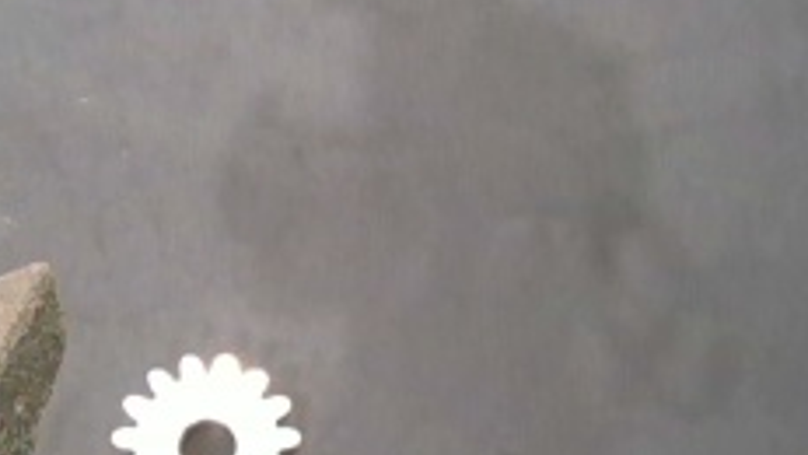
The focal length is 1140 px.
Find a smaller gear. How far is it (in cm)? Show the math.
Position in the image: (208, 442)
Edge pixels: (120, 448), (292, 448)
Apparent size = 292 − 120 = 172 px
True size ≈ 4.6 cm
Distance = focal length × true size / apparent size = 1140 × 4.6 / 172 = 30.5 cm
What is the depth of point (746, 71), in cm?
37.2
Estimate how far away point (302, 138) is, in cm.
35.1
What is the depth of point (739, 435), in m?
0.360
